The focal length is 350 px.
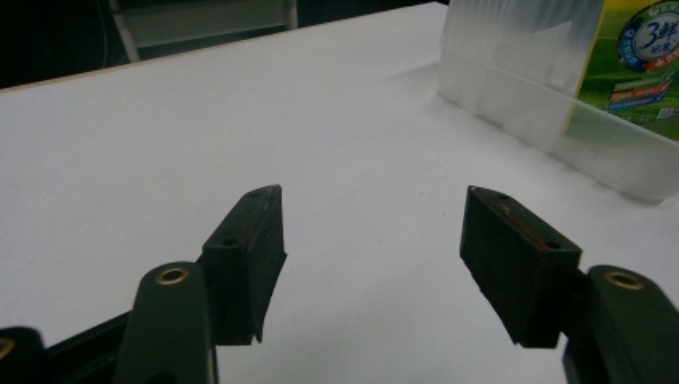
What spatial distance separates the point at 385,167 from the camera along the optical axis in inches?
10.61

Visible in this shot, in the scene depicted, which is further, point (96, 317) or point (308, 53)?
point (308, 53)

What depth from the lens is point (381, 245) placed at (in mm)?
215

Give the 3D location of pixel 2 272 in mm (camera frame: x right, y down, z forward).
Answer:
(-185, 44, 189)

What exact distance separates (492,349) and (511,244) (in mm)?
129

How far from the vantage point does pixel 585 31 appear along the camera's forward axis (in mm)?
333

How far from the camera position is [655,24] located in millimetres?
230

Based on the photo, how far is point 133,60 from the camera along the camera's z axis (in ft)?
4.689

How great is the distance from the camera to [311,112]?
322mm

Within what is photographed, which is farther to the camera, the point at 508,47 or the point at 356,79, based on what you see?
the point at 356,79

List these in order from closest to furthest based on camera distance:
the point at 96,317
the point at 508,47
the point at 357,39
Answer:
the point at 96,317, the point at 508,47, the point at 357,39

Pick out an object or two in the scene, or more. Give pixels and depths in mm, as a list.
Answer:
- pouch (639, 55): 240 mm
- tray wall (513, 88): 286 mm

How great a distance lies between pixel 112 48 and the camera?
1454 mm

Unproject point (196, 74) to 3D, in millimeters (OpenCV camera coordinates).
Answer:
(-154, -127, 371)

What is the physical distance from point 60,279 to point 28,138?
0.161 metres

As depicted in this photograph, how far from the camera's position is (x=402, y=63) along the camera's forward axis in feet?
1.346

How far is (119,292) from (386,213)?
162 mm

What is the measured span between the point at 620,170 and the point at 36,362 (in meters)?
0.323
